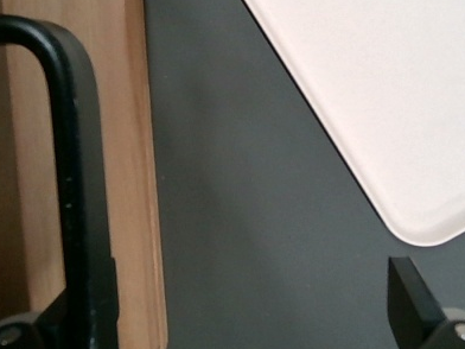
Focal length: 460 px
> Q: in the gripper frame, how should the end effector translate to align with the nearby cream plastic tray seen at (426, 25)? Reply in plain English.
To line the gripper up with the nearby cream plastic tray seen at (426, 25), it should move 0.125 m to the right and 0.091 m up.
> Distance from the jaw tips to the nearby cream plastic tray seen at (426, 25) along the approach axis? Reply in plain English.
In the gripper's forward direction, the gap from the tips to the nearby cream plastic tray seen at (426, 25) measures 0.217 m.
